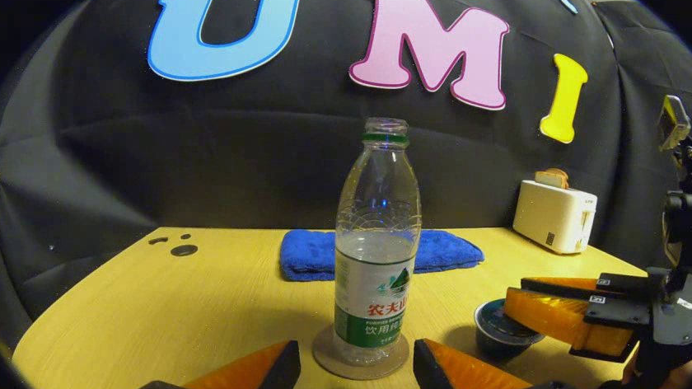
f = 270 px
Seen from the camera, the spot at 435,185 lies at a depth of 54 centimeters.
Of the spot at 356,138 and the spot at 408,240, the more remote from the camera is the spot at 356,138.
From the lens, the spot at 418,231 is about 17 centimeters away.
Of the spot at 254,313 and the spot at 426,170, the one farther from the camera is the spot at 426,170.
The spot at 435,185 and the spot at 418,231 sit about 39 centimeters from each other.
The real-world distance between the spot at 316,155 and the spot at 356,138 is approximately 8 centimeters.
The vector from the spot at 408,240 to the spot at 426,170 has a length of 39 centimeters.
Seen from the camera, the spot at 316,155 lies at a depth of 48 centimeters.
